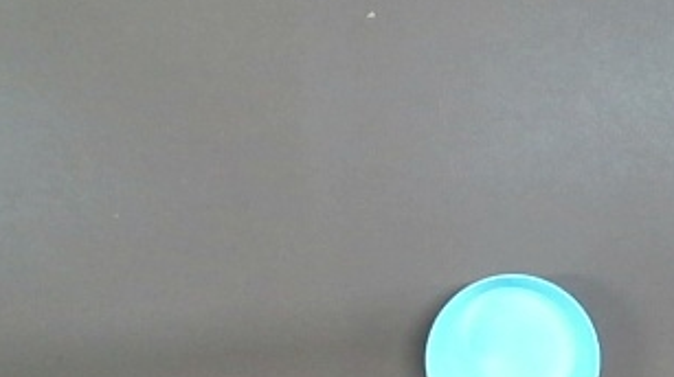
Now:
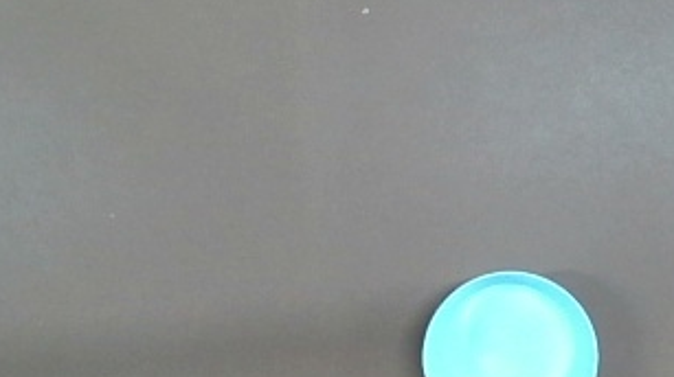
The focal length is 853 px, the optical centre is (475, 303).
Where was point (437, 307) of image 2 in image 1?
[440, 310]
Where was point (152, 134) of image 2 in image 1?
[158, 136]
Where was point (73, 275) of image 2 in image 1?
[77, 275]
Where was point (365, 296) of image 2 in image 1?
[368, 299]
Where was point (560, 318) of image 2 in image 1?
[563, 321]
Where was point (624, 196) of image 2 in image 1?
[627, 200]
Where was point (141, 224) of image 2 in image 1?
[146, 225]
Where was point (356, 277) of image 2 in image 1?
[360, 279]
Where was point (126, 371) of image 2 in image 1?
[129, 371]
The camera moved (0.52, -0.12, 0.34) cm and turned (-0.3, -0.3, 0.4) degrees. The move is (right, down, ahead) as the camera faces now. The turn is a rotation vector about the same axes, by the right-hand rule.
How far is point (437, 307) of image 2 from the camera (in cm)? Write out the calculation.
In image 1: (440, 310)
Lens distortion: small
Without the rotation = (440, 310) rotated by (0.3, 0.3, -0.4) degrees = (445, 306)
Shift in x = 445 - 437 = 8 px, too small to triangulate
Estimated depth ≈ 62.7 cm
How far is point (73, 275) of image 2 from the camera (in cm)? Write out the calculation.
In image 1: (77, 275)
Lens distortion: small
Without the rotation = (77, 275) rotated by (0.3, 0.3, -0.4) degrees = (82, 273)
Shift in x = 82 - 73 = 9 px, too small to triangulate
Estimated depth ≈ 63.3 cm
